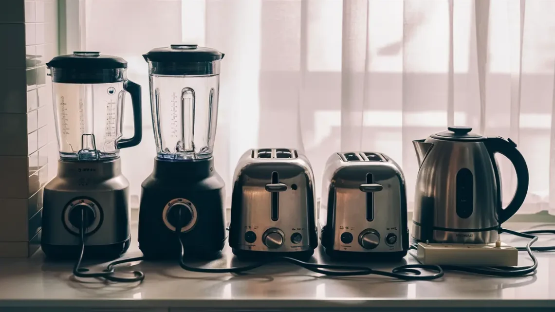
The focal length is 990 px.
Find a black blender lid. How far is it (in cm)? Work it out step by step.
Pixel: (183, 54)
Opposite edges: (142, 54), (223, 54)
Size in the image = 223 - 142 = 81 px
True size ≈ 14.7 cm
Depth = focal length · true size / size in the image = 990 · 14.7 / 81 = 179.7 cm
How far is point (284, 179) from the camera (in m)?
1.776
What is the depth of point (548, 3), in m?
2.035
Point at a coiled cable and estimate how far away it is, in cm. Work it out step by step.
Pixel: (110, 265)
Opposite edges: (79, 237), (140, 281)
Size in the image = √((140 - 79)² + (281 - 237)²) = 75 px
True size ≈ 13.3 cm
Depth = focal length · true size / size in the image = 990 · 13.3 / 75 = 175.6 cm
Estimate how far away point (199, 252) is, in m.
1.802
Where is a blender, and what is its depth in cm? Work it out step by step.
Pixel: (183, 156)
Opposite edges: (177, 256), (185, 44)
Size in the image = √((185 - 177)² + (256 - 44)²) = 212 px
True size ≈ 38.9 cm
Depth = focal length · true size / size in the image = 990 · 38.9 / 212 = 181.7 cm
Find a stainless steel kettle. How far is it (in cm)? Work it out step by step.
Pixel: (464, 186)
Opposite edges: (439, 242), (485, 137)
Size in the image = √((485 - 439)² + (242 - 137)²) = 115 px
True size ≈ 21.1 cm
Depth = focal length · true size / size in the image = 990 · 21.1 / 115 = 181.6 cm
